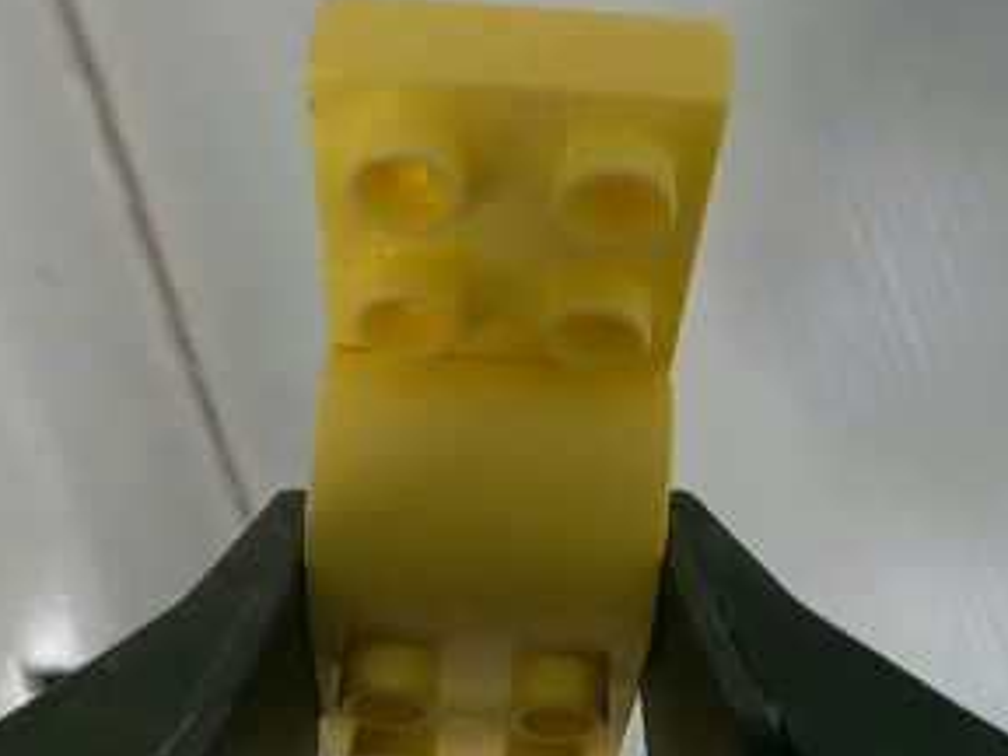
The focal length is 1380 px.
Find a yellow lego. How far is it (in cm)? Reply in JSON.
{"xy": [509, 155], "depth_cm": 10.5}
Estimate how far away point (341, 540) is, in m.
0.120
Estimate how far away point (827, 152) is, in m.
0.257
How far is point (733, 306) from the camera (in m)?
0.277
